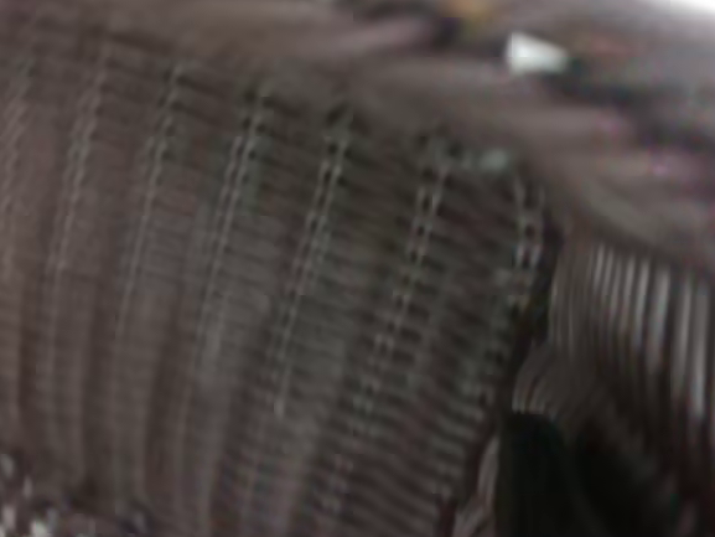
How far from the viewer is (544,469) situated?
104 millimetres

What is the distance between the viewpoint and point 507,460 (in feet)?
0.365

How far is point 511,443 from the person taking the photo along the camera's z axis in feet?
0.374

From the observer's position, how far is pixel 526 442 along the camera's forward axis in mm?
113
